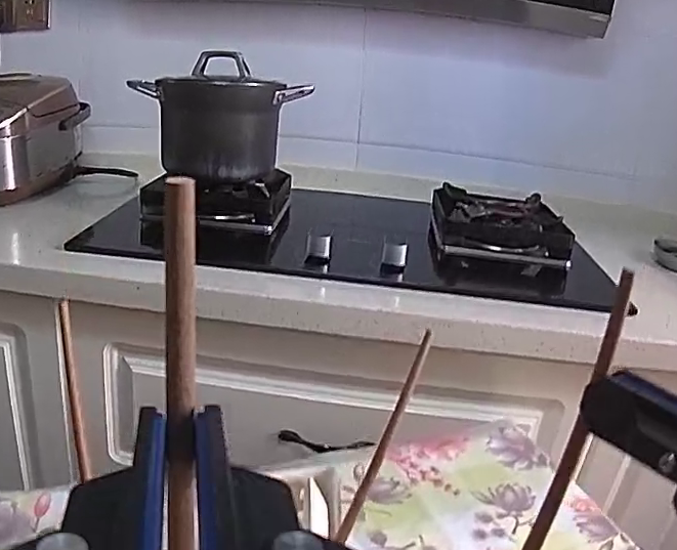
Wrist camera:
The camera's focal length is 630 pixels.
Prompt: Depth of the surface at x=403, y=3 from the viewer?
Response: 1082 millimeters

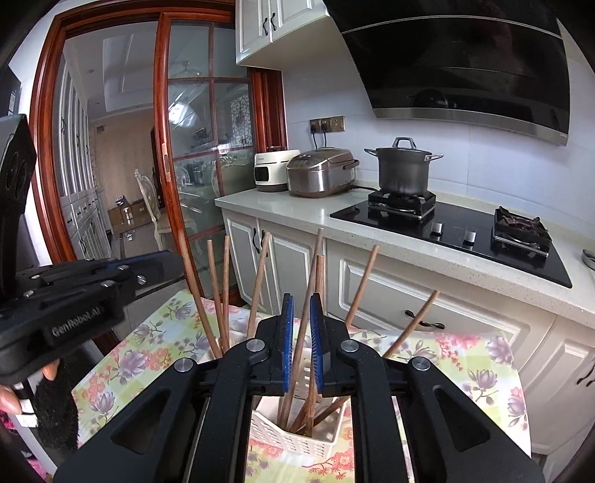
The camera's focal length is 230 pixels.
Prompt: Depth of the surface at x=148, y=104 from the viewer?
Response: 3296 millimeters

